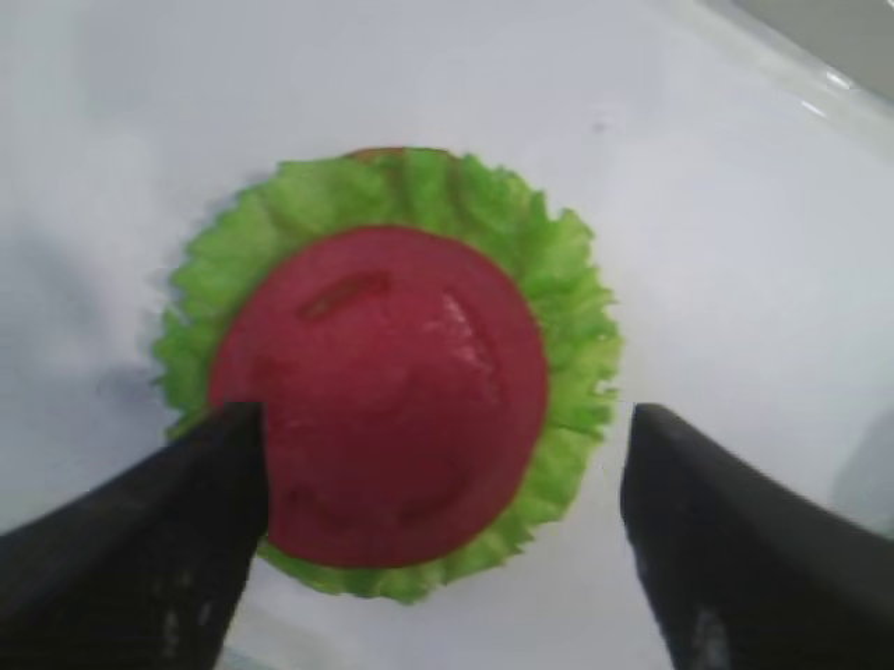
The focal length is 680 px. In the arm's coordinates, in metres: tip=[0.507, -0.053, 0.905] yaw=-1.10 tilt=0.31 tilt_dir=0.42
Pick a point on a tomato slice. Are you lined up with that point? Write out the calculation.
Tomato slice: pixel (380, 391)
Where the gripper would land: (445, 418)
Error right in the image ~ -0.015 m
Error up in the image ~ 0.006 m
Image right, in the arm's axes = (cos(yaw), sin(yaw)) = (cos(-1.10), sin(-1.10)) = (0.454, -0.891)
Image up, in the arm's axes = (-sin(yaw), cos(yaw)) = (0.891, 0.454)
Move = error right * image right + error up * image up = -0.015 * (0.454, -0.891) + 0.006 * (0.891, 0.454) = (-0.001, 0.016) m
Goal = tip + move = (0.507, -0.053) + (-0.001, 0.016) = (0.506, -0.037) m
Distance to move = sqrt((-0.001)**2 + 0.016**2) = 0.016 m
Lined up (within 0.02 m)? 0.016 < 0.02, so yes
